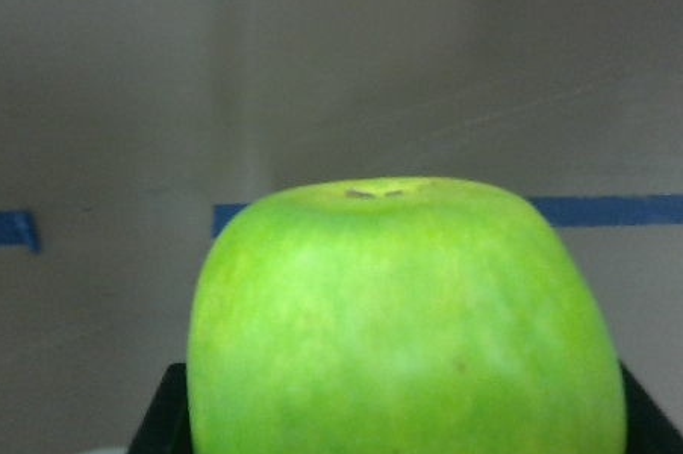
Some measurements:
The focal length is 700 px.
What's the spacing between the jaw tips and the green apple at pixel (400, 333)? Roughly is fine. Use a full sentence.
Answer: The green apple at pixel (400, 333) sits 3 centimetres from the gripper's fingertips.
